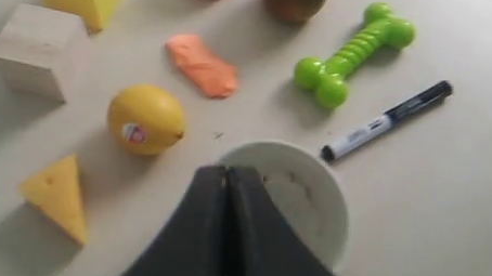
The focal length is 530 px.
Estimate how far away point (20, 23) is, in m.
0.496
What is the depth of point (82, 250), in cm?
44.3
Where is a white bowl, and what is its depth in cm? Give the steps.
Position in the image: (310, 192)
Endpoints: (251, 143), (347, 236)
Span in the image = sqrt((347 - 251)**2 + (236 - 143)**2) = 134 px
Physical span ~ 10.3 cm
Depth = focal length * physical span / span in the image = 530 * 10.3 / 134 = 40.7 cm
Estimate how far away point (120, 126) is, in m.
0.452
